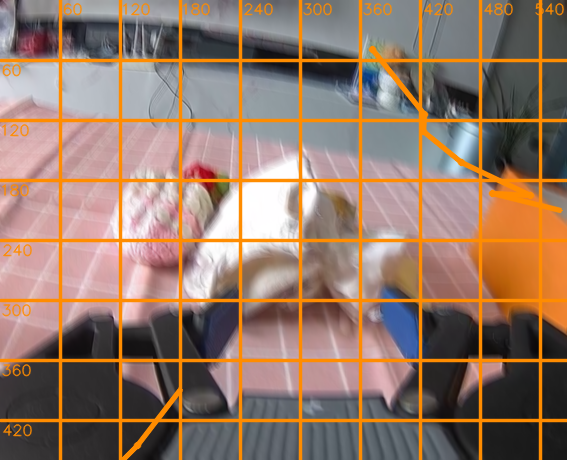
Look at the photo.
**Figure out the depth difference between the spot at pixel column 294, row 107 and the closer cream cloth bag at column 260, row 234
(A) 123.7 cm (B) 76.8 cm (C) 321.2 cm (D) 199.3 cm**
A

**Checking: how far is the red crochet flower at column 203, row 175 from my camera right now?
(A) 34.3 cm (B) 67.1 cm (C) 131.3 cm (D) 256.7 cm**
A

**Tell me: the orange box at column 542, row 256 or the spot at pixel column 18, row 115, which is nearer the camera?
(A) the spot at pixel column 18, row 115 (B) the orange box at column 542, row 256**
B

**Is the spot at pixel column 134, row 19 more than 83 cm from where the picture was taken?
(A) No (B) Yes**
B

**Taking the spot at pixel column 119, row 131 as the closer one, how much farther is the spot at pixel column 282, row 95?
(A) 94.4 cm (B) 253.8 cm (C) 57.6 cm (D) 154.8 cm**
A

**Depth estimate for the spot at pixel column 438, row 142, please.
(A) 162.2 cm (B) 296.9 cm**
A

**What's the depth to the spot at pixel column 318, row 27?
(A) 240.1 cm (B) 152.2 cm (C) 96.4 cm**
B

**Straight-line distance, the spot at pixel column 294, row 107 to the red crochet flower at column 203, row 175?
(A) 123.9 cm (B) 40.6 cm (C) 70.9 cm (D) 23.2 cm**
A

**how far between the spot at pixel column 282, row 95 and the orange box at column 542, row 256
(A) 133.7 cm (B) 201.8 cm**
A

